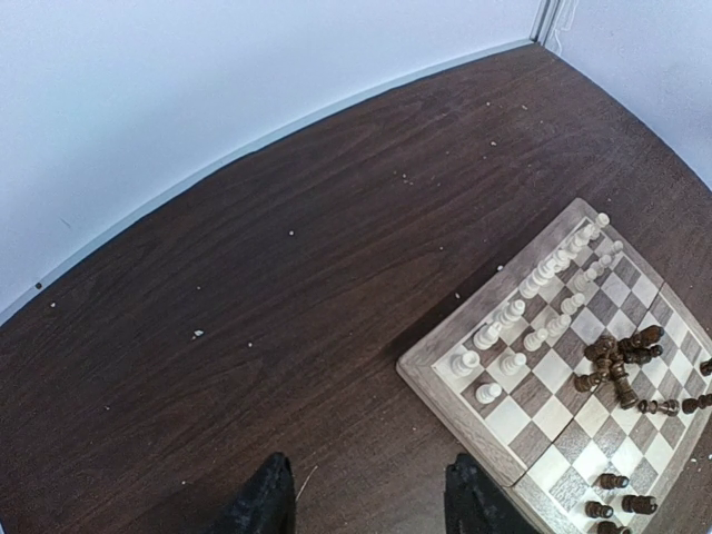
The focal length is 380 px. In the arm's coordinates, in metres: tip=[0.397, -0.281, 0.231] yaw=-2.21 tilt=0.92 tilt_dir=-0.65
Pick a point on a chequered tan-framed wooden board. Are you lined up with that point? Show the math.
Chequered tan-framed wooden board: pixel (545, 439)
Where the gripper would land if it went straight down: (366, 465)
Offset right in the image ≈ 0.149 m
Offset up in the image ≈ 0.011 m
Image right, in the arm's axes = (cos(yaw), sin(yaw)) = (cos(-2.21), sin(-2.21)) = (-0.597, -0.803)
Image up, in the arm's axes = (-sin(yaw), cos(yaw)) = (0.803, -0.597)
Move = offset right × image right + offset up × image up = 0.149 × (-0.597, -0.803) + 0.011 × (0.803, -0.597) = (-0.080, -0.126) m
New position = tip + move = (0.397, -0.281) + (-0.080, -0.126) = (0.317, -0.407) m
Distance to move = √((-0.080)² + (-0.126)²) = 0.149 m
Lined up (within 0.02 m)? 0.149 ≥ 0.02, so no
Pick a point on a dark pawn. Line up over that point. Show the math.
Dark pawn: pixel (609, 481)
Where the gripper would land if it went straight down: (366, 465)
Offset right in the image ≈ 0.209 m
Offset up in the image ≈ -0.035 m
Image right, in the arm's axes = (cos(yaw), sin(yaw)) = (cos(-2.21), sin(-2.21)) = (-0.597, -0.803)
Image up, in the arm's axes = (-sin(yaw), cos(yaw)) = (0.803, -0.597)
Move = offset right × image right + offset up × image up = 0.209 × (-0.597, -0.803) + (-0.035) × (0.803, -0.597) = (-0.153, -0.147) m
New position = tip + move = (0.397, -0.281) + (-0.153, -0.147) = (0.244, -0.428) m
Distance to move = √((-0.153)² + (-0.147)²) = 0.212 m
Already lined up (within 0.02 m)? 0.212 ≥ 0.02, so no
